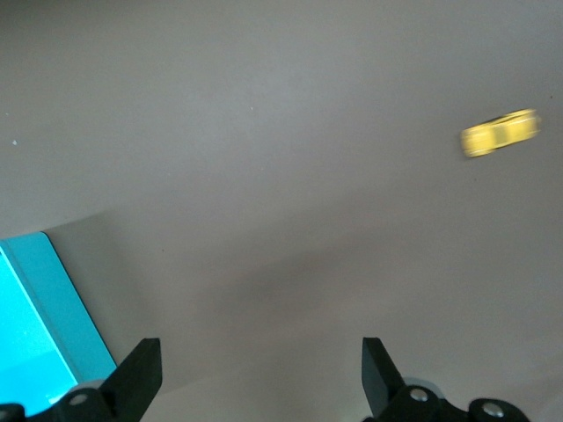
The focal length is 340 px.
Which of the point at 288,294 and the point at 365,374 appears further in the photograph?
the point at 288,294

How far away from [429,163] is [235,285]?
14.78 inches

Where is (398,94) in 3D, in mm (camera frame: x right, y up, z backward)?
(176, 186, -525)

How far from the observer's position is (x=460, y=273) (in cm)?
58.3

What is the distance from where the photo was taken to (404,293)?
586mm

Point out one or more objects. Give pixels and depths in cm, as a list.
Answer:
- little yellow car (500,134): 54.0 cm

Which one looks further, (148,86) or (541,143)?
(541,143)

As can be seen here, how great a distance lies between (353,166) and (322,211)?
0.284ft

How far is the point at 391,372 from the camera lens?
11.8 centimetres

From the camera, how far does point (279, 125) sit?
0.53 m

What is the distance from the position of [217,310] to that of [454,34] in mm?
578

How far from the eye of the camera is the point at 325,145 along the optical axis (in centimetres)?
53.6

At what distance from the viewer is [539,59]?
20.56 inches

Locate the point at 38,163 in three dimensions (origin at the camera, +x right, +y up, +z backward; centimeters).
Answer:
(-38.3, 8.1, -52.6)

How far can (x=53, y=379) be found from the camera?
592mm

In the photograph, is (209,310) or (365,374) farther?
(209,310)

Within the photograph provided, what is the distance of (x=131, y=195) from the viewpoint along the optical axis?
1.773 feet

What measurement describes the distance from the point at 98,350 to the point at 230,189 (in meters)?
0.35
